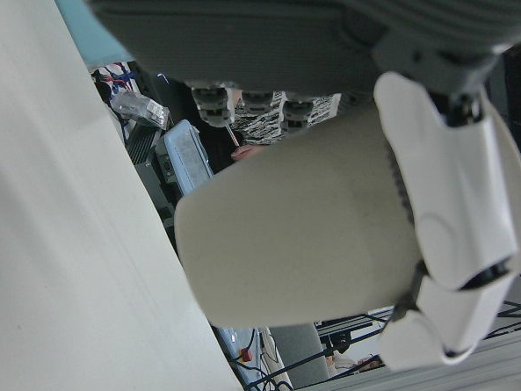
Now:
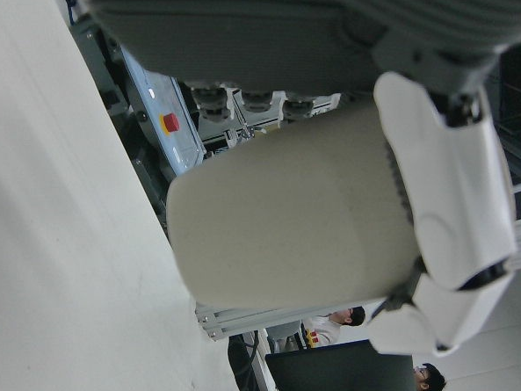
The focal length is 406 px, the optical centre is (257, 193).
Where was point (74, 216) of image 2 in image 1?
[159, 365]
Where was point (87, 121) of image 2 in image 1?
[159, 262]
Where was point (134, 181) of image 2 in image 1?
[194, 302]
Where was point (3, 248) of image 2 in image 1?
out of view
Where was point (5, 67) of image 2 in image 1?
[106, 246]
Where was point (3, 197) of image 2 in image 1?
[115, 375]
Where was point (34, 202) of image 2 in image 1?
[134, 367]
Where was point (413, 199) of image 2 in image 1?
on the gripper
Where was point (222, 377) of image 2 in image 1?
out of view
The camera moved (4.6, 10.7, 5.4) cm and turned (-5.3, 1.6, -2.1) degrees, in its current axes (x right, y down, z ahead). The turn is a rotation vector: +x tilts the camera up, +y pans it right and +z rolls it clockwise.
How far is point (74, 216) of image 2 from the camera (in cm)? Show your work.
In image 1: (159, 365)
Lens distortion: small
Without the rotation = (159, 365) rotated by (5.3, -1.6, 2.1) degrees = (145, 320)
Shift in y = 320 - 216 = 104 px
Pixels from centre = 320 - 193 = 127 px
Depth = (focal length · move down - pixels from centre · move ahead) / shift = (406 · 10.7 - 127 · 5.4) / 104 = (4344.2 - 685.8) / 104 = 3658.4 / 104 = 35.2 cm
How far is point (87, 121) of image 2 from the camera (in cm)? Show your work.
In image 1: (159, 262)
Lens distortion: small
Without the rotation = (159, 262) rotated by (5.3, -1.6, 2.1) degrees = (146, 220)
Shift in y = 220 - 121 = 99 px
Pixels from centre = 220 - 193 = 27 px
Depth = (focal length · move down - pixels from centre · move ahead) / shift = (406 · 10.7 - 27 · 5.4) / 99 = (4344.2 - 145.8) / 99 = 4198.4 / 99 = 42.4 cm
